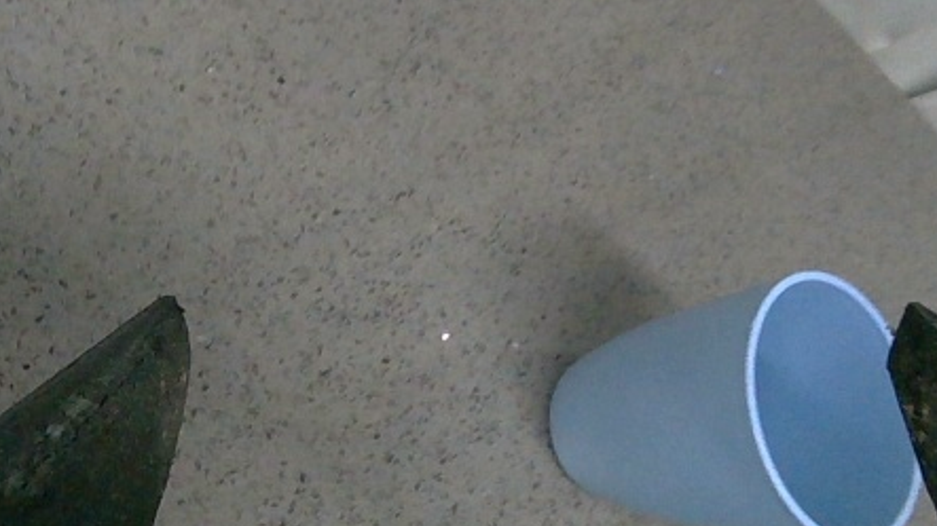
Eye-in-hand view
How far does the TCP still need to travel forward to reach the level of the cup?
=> around 3 in
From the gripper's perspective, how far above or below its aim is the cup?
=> down by 4 in
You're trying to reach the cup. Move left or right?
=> right
